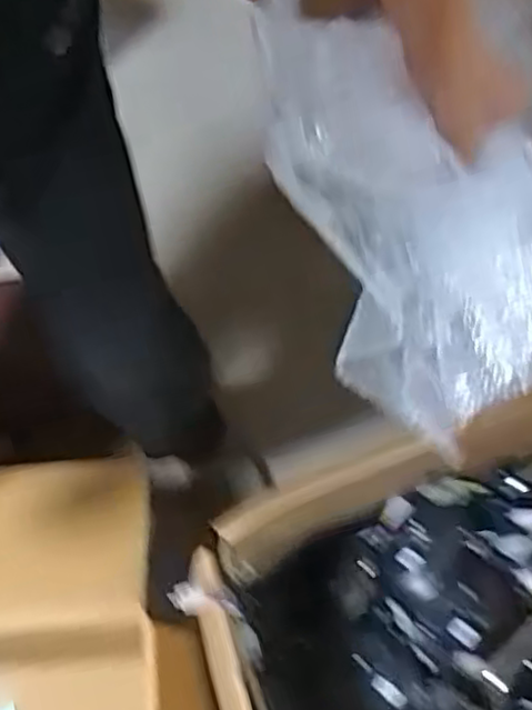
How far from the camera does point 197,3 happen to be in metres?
1.179

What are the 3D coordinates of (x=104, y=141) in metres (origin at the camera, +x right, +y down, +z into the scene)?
(-0.129, -0.169, 0.638)

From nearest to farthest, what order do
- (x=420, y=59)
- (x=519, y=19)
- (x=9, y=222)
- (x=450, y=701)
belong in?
(x=420, y=59) → (x=9, y=222) → (x=519, y=19) → (x=450, y=701)

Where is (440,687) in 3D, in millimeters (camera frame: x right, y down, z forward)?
(212, 402, 895)

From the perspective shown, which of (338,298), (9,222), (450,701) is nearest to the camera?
(9,222)

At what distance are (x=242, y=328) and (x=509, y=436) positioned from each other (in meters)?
0.445

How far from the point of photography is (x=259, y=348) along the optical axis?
3.956 ft

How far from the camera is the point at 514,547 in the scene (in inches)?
36.99

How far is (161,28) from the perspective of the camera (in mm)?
1192

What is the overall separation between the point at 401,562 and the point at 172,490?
1.150 feet

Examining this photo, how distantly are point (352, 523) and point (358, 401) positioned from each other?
0.591ft

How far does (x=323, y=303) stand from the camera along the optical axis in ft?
3.843

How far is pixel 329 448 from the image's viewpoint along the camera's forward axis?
113.9 cm

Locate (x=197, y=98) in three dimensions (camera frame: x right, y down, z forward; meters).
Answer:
(-0.103, -0.384, 1.204)

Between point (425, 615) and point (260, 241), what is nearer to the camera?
point (425, 615)

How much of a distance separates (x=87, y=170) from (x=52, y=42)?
9.4cm

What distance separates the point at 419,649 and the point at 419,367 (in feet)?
1.439

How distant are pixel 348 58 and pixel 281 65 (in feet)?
0.190

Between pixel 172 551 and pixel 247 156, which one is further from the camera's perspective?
pixel 247 156

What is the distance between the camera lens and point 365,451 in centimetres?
110.5

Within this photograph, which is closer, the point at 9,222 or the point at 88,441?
the point at 9,222

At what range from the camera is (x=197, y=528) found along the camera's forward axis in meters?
1.076

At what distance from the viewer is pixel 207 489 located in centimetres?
110.3
